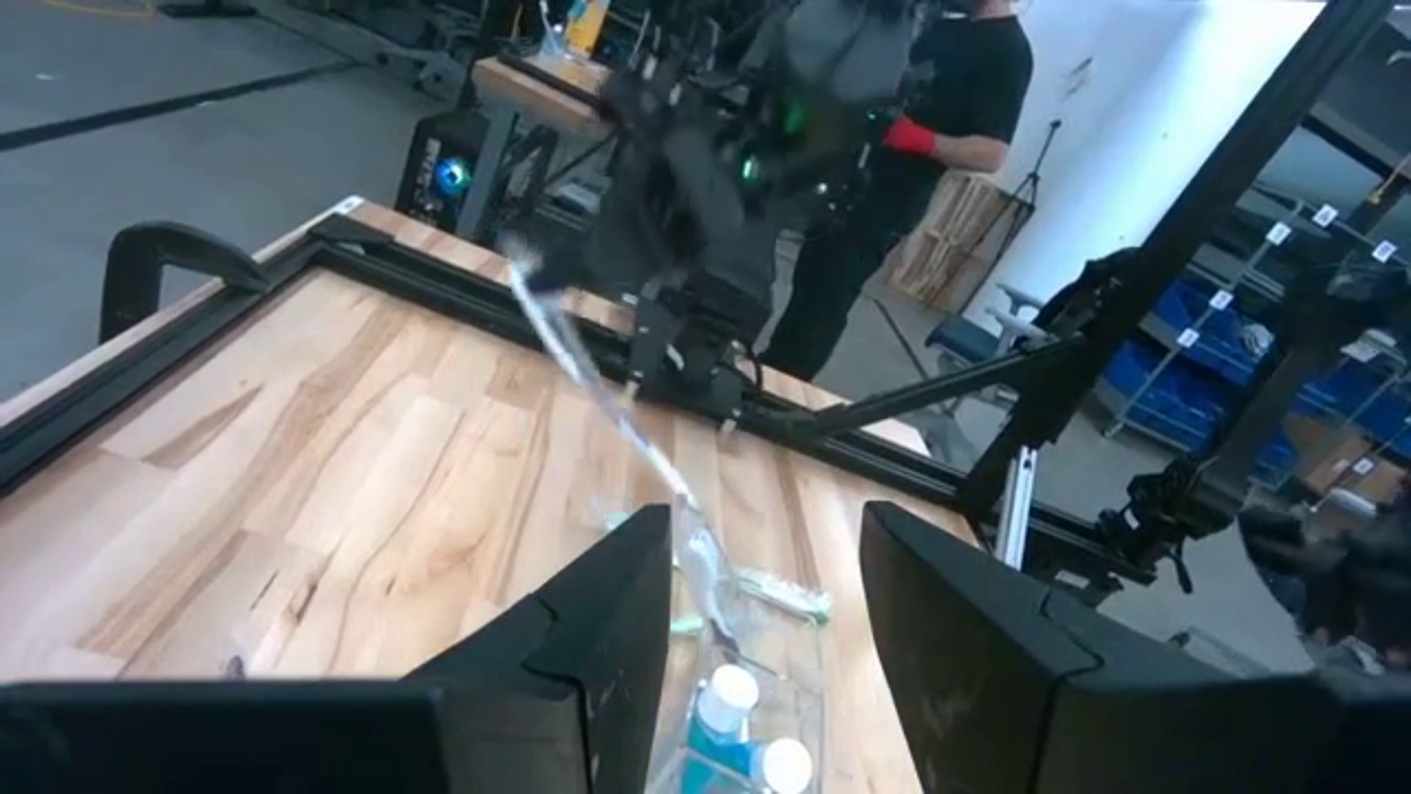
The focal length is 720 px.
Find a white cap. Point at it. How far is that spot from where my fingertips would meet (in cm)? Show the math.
Where the fingertips would meet: pixel (776, 528), depth ≈ 11.0 cm
White cap: pixel (728, 702), depth ≈ 32.4 cm
Ahead = object depth − fingertip depth = 32.4 − 11.0 = 21.4 cm
Right of the fingertips ≈ -0.2 cm
Down from the fingertips ≈ 11.7 cm
Straight-line distance = √(ahead² + right² + down²) = √(21.4² + (-0.2)² + 11.7²) = 24.4 cm
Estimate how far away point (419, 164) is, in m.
2.370
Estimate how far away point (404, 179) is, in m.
2.411
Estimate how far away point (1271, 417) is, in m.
0.757
